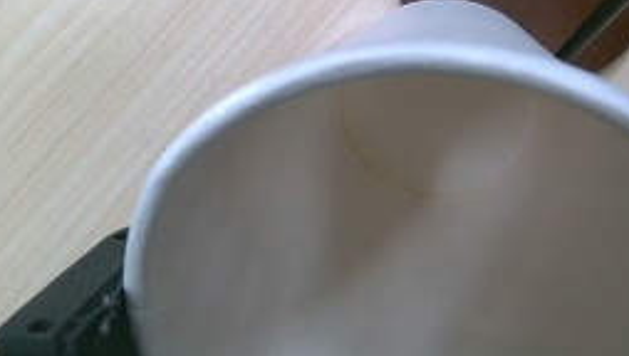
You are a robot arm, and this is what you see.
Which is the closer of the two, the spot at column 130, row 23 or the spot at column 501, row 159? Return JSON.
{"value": "spot at column 501, row 159"}
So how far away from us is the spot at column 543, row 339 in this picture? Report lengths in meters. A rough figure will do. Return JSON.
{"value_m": 0.09}
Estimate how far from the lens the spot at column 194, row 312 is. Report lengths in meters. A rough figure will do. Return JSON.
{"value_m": 0.09}
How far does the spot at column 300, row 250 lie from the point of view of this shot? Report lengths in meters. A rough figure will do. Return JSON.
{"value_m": 0.12}
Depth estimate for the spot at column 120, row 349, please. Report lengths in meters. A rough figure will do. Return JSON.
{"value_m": 0.07}
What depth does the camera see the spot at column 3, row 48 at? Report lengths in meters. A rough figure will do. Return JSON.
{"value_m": 0.25}
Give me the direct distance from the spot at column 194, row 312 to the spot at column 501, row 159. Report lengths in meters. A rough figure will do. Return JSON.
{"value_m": 0.09}
